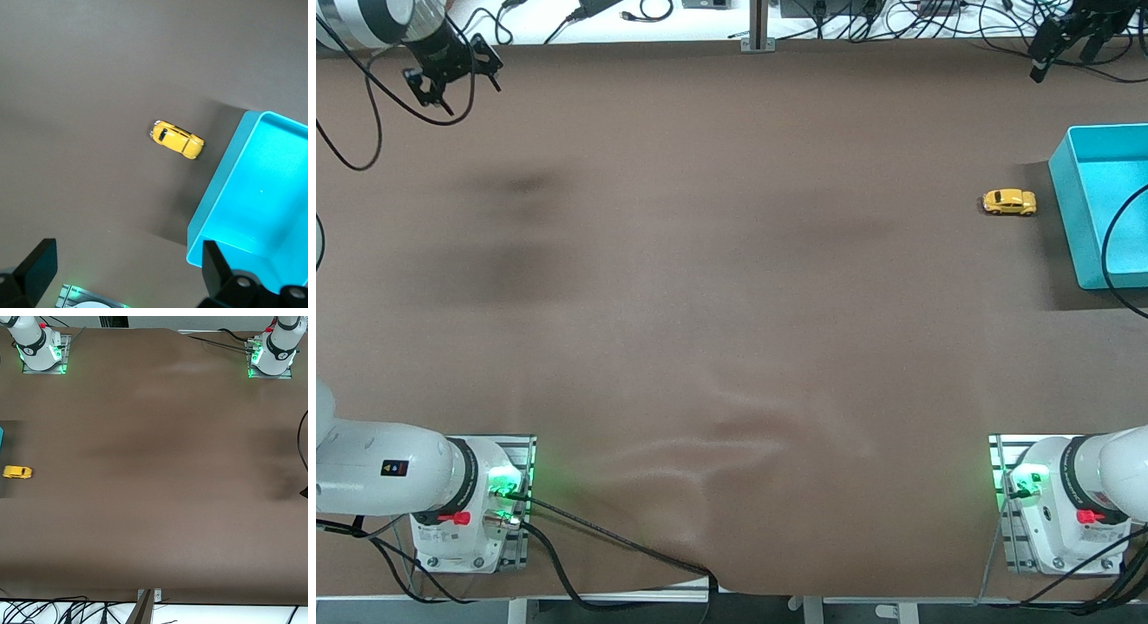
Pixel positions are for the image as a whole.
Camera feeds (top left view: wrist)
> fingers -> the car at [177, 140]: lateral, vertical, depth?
7 centimeters to the right, 5 centimeters up and 33 centimeters forward from the fingertips.
